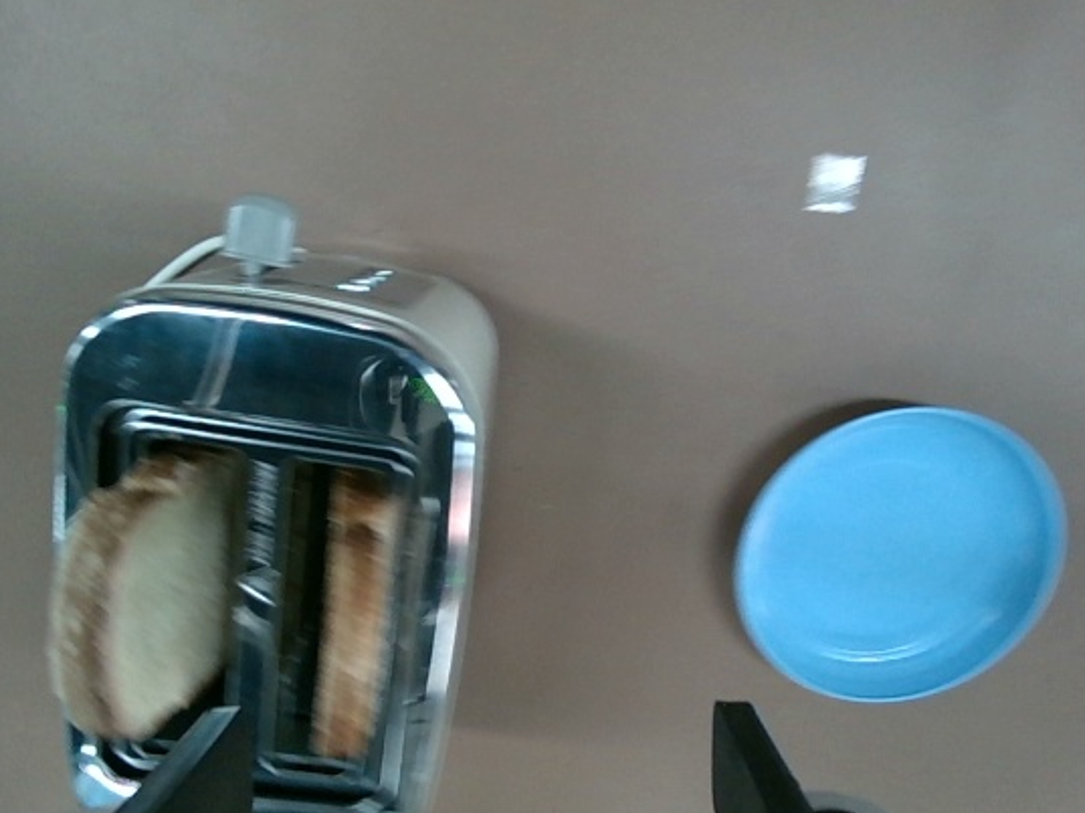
Width-wise, the blue plate comes in at 20.3 cm.
The span of the slice at column 140, row 577 along its longest direction is 10.0 cm.
A straight line from the toaster at column 298, row 363 to the blue plate at column 900, row 557 would be 39.8 cm long.
In the depth comparison of the toaster and the blue plate, the closer one is the toaster.
